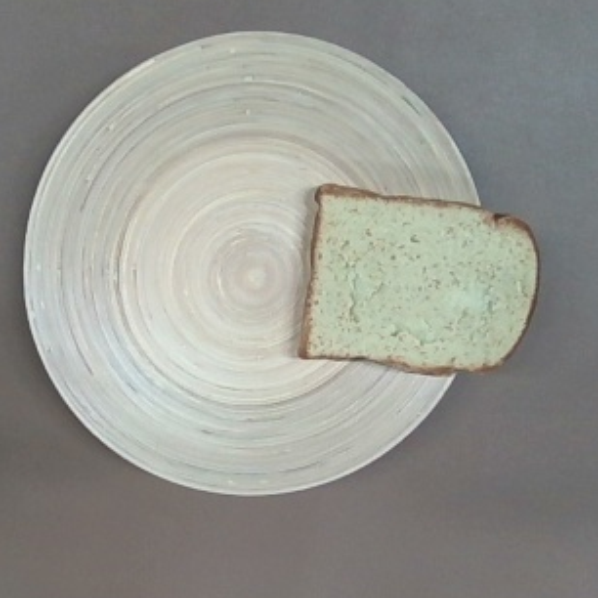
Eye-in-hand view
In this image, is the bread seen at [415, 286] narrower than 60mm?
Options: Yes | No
No
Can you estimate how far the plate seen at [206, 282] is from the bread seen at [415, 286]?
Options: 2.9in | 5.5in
5.5in
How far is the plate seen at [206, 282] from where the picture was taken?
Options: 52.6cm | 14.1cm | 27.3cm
52.6cm
